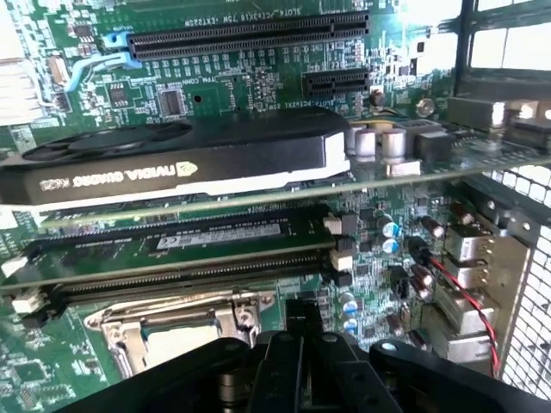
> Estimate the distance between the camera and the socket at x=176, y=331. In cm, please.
About 18.2cm
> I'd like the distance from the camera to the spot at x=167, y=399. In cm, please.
About 8.0cm
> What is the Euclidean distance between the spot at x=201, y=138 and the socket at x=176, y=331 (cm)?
About 13.1cm
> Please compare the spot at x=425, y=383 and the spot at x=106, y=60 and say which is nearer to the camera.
The spot at x=425, y=383
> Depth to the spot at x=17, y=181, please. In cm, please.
About 8.0cm
